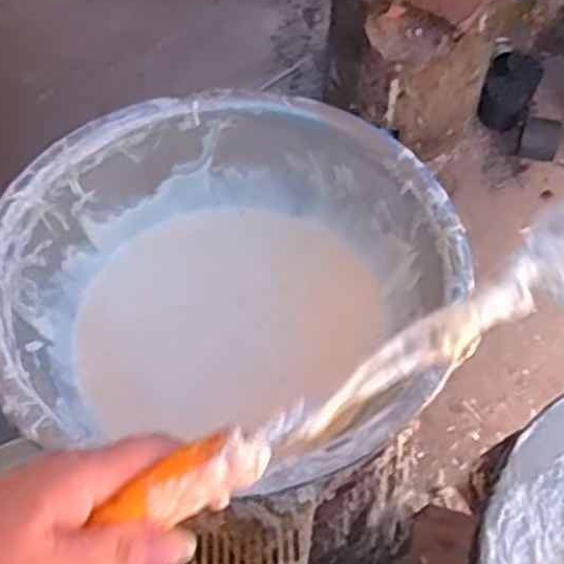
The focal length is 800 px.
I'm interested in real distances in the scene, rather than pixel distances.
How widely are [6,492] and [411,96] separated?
4.909 ft

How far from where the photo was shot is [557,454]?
0.543m

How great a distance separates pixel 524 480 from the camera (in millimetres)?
535

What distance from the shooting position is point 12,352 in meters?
0.784

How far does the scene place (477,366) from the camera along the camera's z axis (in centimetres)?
156.0

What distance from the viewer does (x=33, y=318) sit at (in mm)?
885

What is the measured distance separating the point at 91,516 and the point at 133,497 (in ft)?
0.059

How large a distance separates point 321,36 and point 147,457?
1953 mm

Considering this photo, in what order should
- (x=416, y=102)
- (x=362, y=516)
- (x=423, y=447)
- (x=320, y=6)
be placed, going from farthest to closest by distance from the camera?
(x=320, y=6) > (x=416, y=102) > (x=423, y=447) > (x=362, y=516)

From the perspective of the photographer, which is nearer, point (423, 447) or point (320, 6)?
point (423, 447)

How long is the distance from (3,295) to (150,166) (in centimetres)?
25.5

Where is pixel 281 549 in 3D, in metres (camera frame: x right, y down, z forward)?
(0.000, 0.270, 0.824)

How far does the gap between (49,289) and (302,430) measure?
63.7 cm

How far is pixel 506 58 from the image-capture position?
198.9cm

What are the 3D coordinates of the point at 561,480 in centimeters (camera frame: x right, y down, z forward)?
(18.8, 13.3, 53.0)

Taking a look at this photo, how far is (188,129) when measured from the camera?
0.987 metres

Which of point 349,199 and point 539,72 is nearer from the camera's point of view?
point 349,199

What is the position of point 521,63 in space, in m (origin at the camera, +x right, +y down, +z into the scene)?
(0.611, -0.558, 1.980)

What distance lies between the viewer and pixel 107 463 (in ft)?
1.136

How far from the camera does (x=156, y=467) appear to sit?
350mm

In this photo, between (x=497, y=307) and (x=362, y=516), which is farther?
(x=362, y=516)

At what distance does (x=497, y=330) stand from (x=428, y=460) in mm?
313

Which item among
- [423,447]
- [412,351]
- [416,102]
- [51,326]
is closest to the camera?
[412,351]
